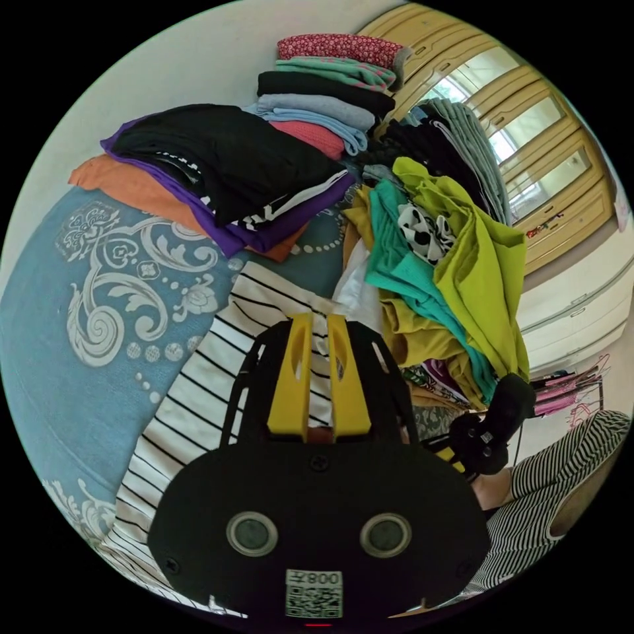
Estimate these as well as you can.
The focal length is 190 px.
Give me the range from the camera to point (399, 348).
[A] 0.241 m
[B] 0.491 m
A
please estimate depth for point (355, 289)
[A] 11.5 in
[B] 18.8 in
A
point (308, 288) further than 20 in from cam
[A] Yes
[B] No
B
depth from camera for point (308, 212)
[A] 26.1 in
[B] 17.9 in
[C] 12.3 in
C
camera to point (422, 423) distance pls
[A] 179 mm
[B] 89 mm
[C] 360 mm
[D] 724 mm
C
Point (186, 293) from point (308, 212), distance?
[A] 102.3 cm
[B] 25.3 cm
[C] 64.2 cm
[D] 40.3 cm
B
